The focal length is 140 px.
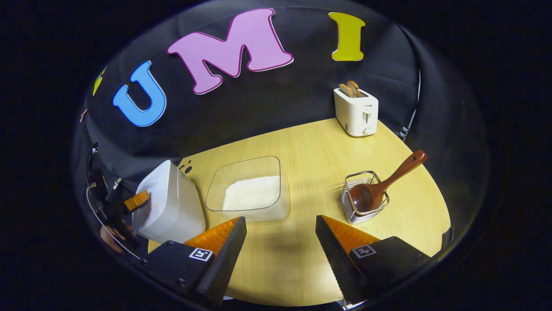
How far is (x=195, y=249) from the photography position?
0.197 feet

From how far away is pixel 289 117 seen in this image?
608 mm

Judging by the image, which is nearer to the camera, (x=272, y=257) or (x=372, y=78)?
(x=272, y=257)

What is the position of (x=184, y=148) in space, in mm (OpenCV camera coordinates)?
(-472, -48, 622)

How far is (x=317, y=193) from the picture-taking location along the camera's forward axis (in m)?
0.364

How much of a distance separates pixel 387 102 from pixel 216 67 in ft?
2.407

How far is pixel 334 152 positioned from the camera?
0.463m

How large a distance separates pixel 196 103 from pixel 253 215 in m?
0.482

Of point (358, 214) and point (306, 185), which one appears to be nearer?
point (358, 214)

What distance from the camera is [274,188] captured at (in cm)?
39.4

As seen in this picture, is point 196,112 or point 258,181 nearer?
point 258,181

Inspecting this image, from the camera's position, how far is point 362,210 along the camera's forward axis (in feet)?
0.771

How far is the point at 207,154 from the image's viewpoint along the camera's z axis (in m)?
0.728

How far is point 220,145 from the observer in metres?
0.698

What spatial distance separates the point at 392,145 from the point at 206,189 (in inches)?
29.32

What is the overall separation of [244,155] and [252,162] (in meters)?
0.227

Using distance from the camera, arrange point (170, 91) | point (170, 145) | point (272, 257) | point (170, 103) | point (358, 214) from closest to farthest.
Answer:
point (358, 214), point (272, 257), point (170, 91), point (170, 103), point (170, 145)

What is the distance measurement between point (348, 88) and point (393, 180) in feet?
1.341

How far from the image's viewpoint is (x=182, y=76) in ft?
1.071

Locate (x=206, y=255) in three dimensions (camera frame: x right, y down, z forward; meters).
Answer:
(-0.043, 0.069, 0.058)

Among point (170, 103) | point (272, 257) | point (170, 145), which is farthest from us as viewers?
point (170, 145)

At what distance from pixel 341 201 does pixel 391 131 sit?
1.358ft

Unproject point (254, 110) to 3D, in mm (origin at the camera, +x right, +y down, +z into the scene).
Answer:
(-89, -209, 546)
